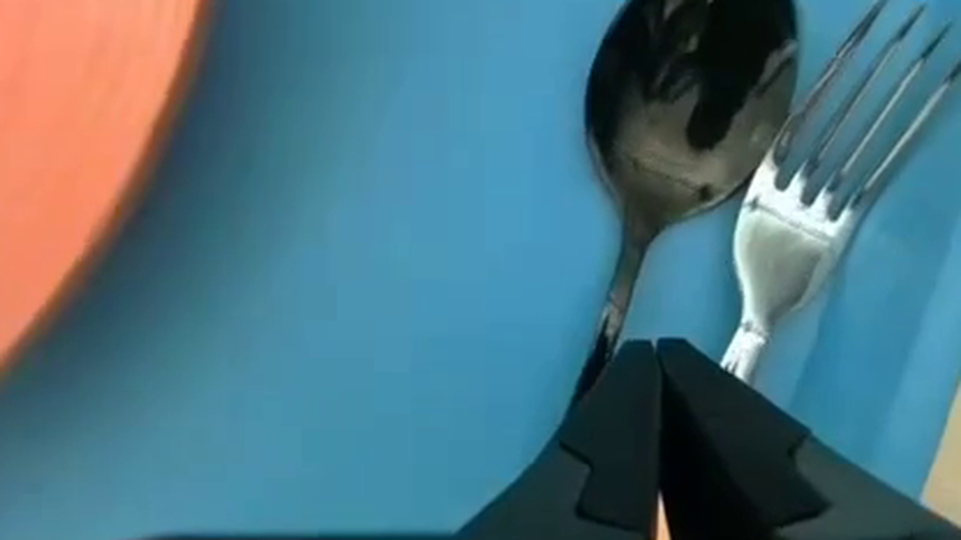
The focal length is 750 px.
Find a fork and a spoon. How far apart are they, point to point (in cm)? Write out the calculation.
Fork: at (805, 206), depth ≈ 15.0 cm
Spoon: at (691, 86), depth ≈ 14.2 cm
Gap across the image ≈ 3.3 cm
Depth gap = 15.0 - 14.2 = 0.8 cm
Straight-line distance = √(gap across the image² + depth gap²) = √(3.3² + 0.8²) = 3.4 cm
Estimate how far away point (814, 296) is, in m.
0.15
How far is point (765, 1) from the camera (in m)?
0.14
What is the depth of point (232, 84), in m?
0.15
